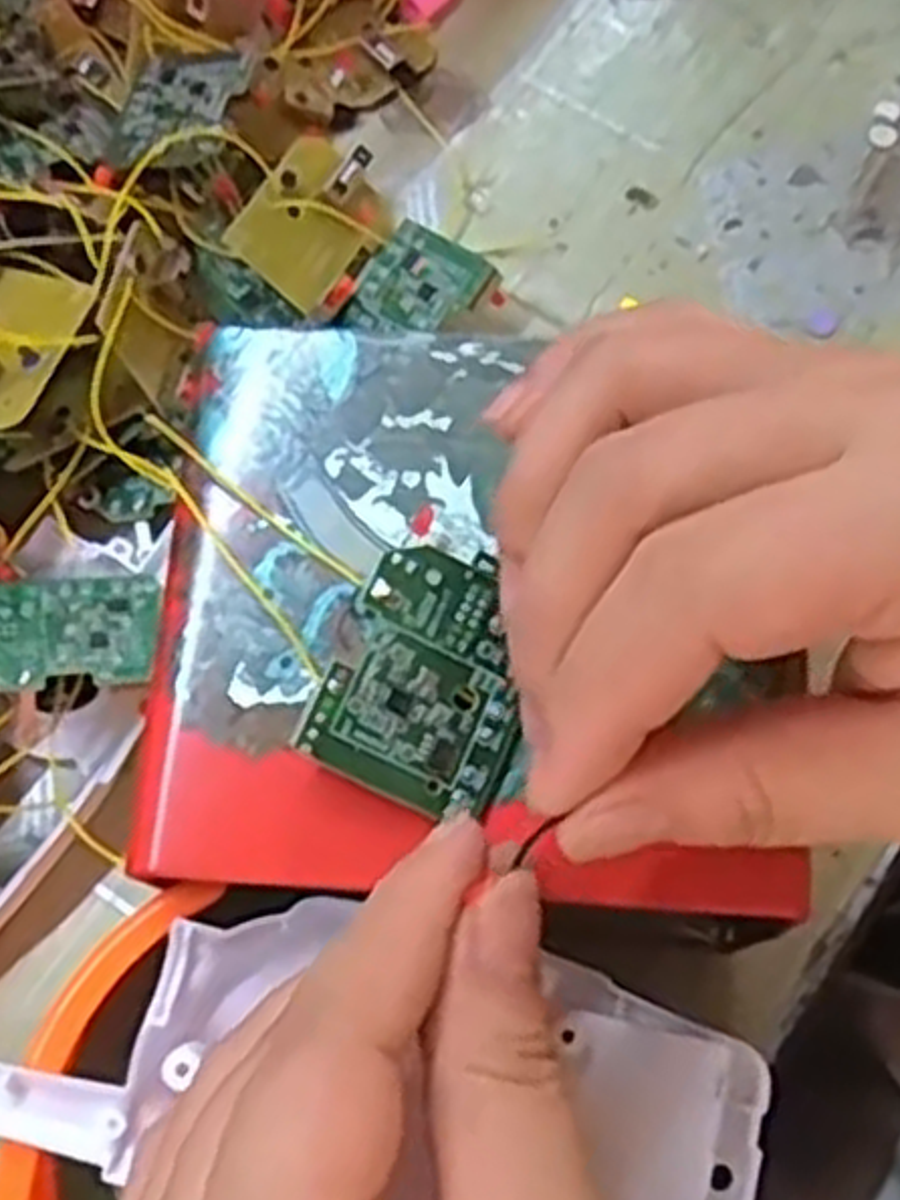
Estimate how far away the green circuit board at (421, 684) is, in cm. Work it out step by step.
Endpoints: (434, 546), (434, 819)
Actual size ≈ 4.7 cm
Size in pixels = 819 − 546 = 273 px
Focal length ≈ 1360 px
Distance from the camera = focal length × actual size / size in pixels = 1360 × 4.7 / 273 = 23.4 cm
